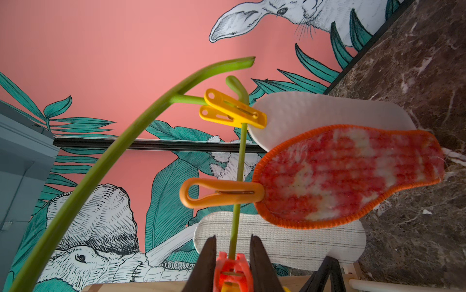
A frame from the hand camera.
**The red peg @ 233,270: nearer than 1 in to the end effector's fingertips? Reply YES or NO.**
YES

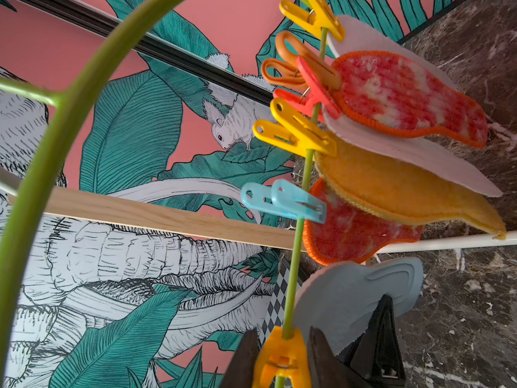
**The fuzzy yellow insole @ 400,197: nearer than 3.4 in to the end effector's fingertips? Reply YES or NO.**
NO

